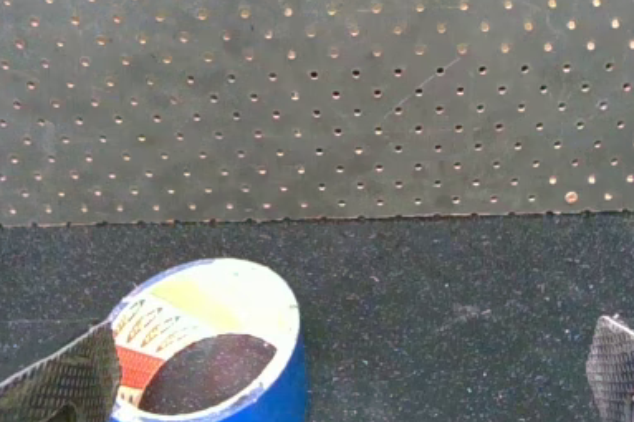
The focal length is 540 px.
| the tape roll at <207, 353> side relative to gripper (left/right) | Left. |
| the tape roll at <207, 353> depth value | 28.0 centimetres. |
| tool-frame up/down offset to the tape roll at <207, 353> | Down 14.7 centimetres. |
